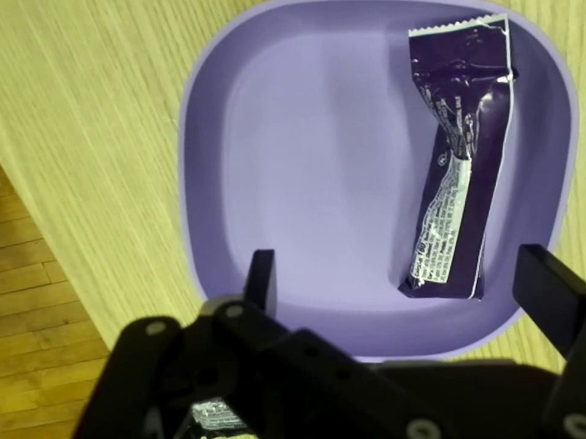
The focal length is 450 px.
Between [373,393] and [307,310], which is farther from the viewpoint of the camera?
[307,310]

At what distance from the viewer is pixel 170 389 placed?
0.10 metres

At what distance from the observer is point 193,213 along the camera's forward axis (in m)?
0.23

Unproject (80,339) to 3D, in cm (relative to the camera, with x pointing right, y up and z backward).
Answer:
(-56.1, -31.8, -121.1)

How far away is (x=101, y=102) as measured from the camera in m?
0.23

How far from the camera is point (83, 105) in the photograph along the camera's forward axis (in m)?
0.24

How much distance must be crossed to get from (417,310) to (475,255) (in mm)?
57

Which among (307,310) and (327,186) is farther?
(307,310)

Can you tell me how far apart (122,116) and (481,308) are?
221mm

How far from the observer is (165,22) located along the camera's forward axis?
219 millimetres

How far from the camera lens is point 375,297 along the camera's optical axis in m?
0.26

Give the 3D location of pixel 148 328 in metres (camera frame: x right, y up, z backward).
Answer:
(-0.034, -0.026, -0.108)

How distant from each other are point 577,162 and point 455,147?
0.09 metres

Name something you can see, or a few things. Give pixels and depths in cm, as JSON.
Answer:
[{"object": "dark purple wrapped bar", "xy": [482, 213], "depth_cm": 20.7}, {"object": "plate", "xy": [309, 171], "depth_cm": 23.9}]

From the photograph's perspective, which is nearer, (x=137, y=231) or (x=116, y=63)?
(x=116, y=63)

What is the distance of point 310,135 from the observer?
0.23 m

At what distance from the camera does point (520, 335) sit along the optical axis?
0.882 ft

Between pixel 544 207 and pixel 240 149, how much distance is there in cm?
15.7
